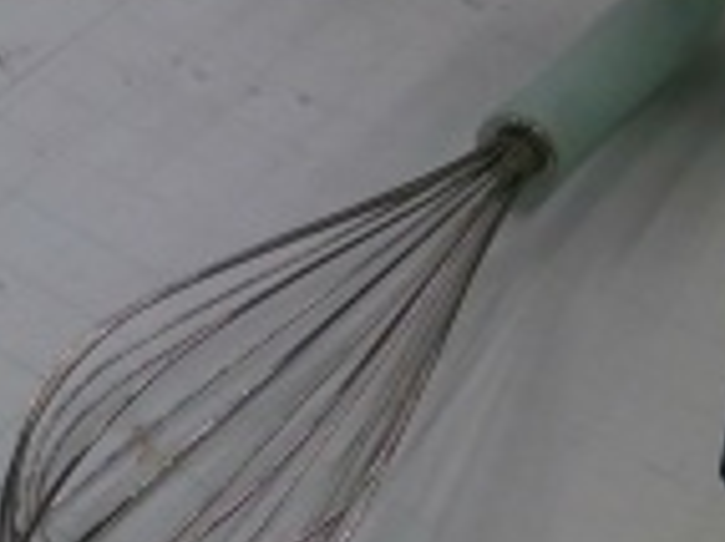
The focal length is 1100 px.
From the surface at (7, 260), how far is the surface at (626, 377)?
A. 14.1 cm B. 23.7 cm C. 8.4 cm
A
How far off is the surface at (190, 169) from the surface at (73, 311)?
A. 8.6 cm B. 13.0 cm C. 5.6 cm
C
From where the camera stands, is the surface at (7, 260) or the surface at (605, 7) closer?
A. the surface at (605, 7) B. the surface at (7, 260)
B
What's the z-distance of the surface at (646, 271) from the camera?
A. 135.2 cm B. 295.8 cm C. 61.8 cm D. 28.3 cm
D
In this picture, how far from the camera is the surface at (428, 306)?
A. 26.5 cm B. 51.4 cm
A
